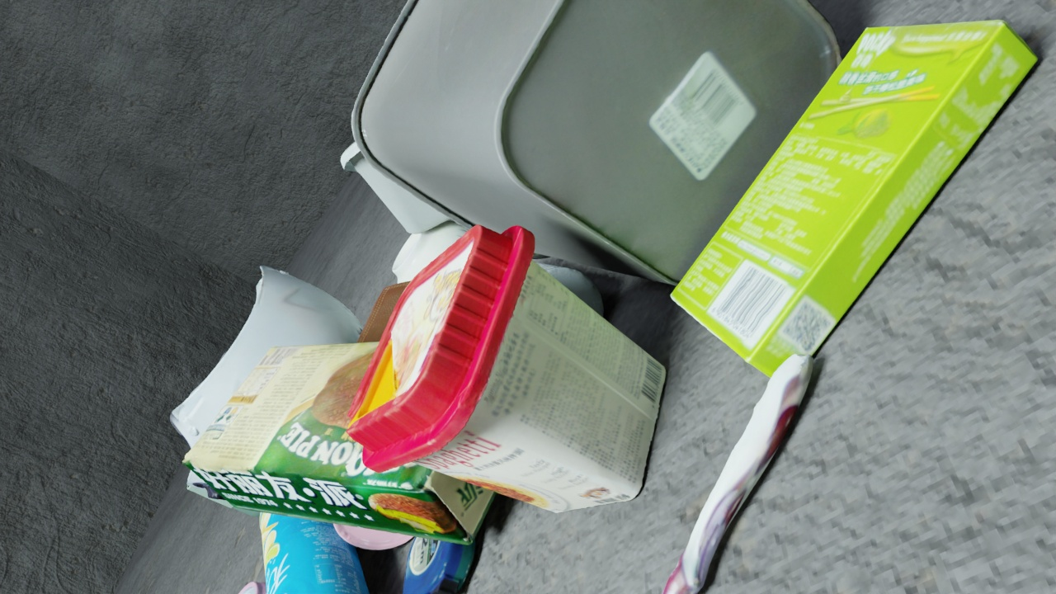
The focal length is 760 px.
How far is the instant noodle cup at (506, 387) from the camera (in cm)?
37.7
